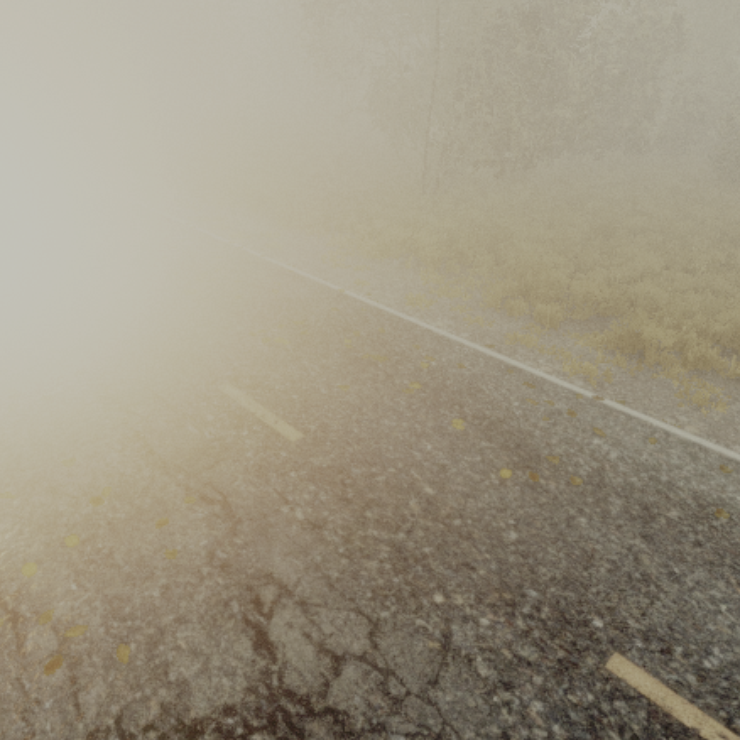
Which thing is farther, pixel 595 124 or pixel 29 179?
pixel 595 124

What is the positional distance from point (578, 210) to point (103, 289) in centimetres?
1298

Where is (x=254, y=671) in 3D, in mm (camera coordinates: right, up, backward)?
(-818, -2122, -3607)

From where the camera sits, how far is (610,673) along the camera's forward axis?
379 centimetres

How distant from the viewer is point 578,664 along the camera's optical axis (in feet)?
12.5

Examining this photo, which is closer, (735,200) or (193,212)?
(193,212)

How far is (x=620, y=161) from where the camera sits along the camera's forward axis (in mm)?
23305

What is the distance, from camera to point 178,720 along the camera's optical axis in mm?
3300

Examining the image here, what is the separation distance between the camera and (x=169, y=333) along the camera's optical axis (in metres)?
7.92

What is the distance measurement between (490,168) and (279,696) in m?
18.0

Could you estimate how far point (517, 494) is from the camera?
5373 millimetres

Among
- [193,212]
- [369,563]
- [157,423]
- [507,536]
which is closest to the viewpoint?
[369,563]

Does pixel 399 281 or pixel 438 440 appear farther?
pixel 399 281

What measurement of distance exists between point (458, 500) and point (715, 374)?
543cm

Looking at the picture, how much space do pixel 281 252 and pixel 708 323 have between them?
831 cm

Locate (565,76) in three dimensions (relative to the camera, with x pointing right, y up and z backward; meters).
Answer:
(6.13, 9.25, -18.41)

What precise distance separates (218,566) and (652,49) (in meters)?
22.9

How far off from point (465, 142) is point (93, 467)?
1541 cm

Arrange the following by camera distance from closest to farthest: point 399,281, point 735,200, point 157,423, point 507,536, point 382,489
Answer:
point 507,536
point 382,489
point 157,423
point 399,281
point 735,200

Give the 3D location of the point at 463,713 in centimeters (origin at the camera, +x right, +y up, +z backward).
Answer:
(61, -227, -346)

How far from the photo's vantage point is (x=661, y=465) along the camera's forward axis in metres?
6.03

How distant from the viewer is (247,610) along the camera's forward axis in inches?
158

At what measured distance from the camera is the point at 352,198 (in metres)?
15.8
